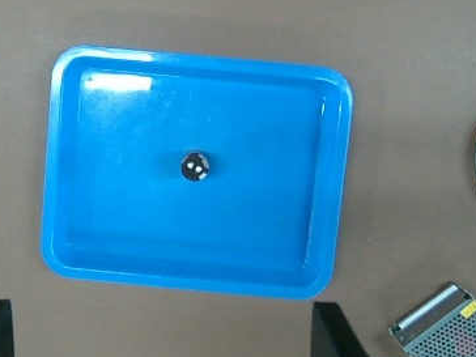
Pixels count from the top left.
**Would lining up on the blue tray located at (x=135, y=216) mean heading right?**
No

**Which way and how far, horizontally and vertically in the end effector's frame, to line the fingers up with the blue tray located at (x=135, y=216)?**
Go 5.9 centimetres to the left and 6.9 centimetres down.

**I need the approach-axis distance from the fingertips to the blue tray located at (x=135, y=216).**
The blue tray located at (x=135, y=216): 43.0 centimetres.

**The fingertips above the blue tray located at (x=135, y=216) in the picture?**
No.

